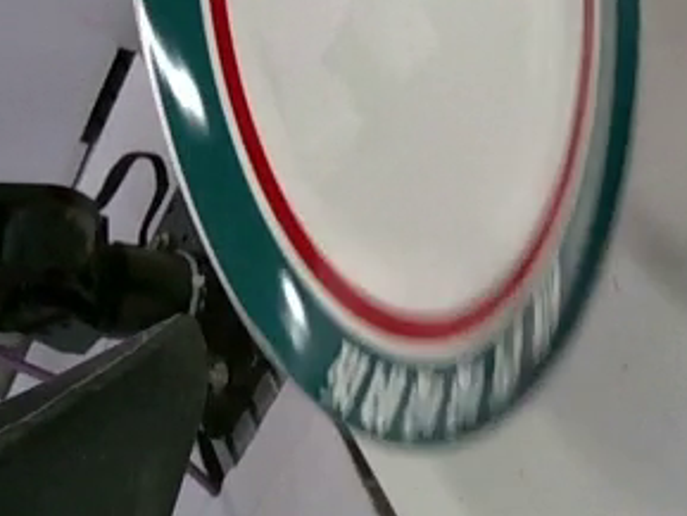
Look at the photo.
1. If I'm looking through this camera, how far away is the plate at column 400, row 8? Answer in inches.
approximately 8.1 in
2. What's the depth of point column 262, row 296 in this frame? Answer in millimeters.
approximately 257 mm
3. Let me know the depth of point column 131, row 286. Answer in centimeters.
approximately 59.9 cm
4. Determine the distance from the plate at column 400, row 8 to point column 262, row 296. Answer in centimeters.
approximately 9.0 cm
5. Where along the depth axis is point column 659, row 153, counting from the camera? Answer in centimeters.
approximately 34.7 cm
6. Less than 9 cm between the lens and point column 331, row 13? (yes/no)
no
